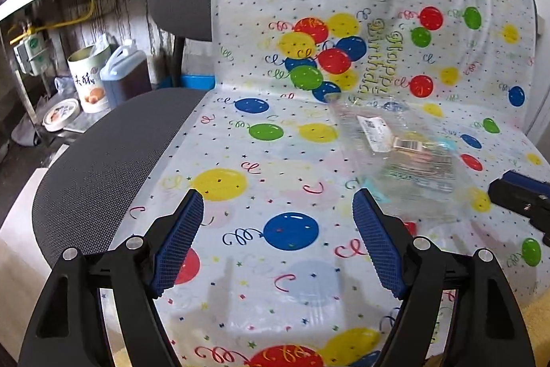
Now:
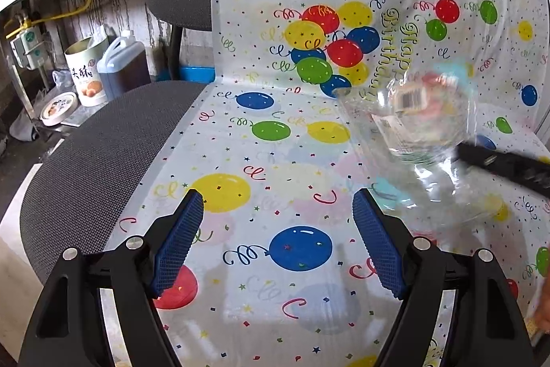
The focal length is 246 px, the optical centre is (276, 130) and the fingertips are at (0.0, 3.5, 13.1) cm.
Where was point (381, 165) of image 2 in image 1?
[365, 161]
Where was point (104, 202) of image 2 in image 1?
[112, 196]
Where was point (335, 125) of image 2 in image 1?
[324, 127]
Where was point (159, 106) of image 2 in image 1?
[162, 112]
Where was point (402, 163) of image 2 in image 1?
[383, 158]
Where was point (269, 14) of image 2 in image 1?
[264, 26]
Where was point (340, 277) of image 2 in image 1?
[326, 256]
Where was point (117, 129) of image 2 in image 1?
[121, 132]
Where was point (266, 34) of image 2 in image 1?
[262, 45]
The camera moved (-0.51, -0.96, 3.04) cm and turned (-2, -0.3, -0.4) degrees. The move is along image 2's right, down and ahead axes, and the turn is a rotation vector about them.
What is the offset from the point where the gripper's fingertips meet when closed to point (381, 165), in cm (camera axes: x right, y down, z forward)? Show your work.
In image 1: (365, 161)
Lens distortion: too large to triangulate
Estimated depth ≈ 22.9 cm
Right of the camera ≈ 10.6 cm
Down from the camera ≈ 3.6 cm
Offset = (right, down, depth) - fingertips = (10.6, 3.6, 22.9) - (0.0, 3.5, 13.1) = (10.6, 0.1, 9.8) cm
Between the fingers? no
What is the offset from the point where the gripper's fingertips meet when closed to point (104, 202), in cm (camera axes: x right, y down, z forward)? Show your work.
In image 1: (112, 196)
Lens distortion: too large to triangulate
Estimated depth ≈ 17.8 cm
Right of the camera ≈ -15.8 cm
Down from the camera ≈ 6.6 cm
Offset = (right, down, depth) - fingertips = (-15.8, 6.6, 17.8) - (0.0, 3.5, 13.1) = (-15.8, 3.1, 4.7) cm
Between the fingers? no
